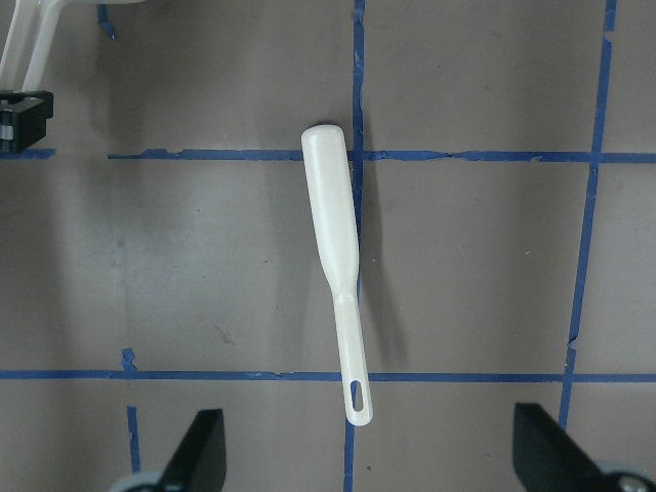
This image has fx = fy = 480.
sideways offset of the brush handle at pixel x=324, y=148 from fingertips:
left: 1.8 cm
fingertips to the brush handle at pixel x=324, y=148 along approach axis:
28.9 cm
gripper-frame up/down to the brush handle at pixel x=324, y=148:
up: 11.6 cm
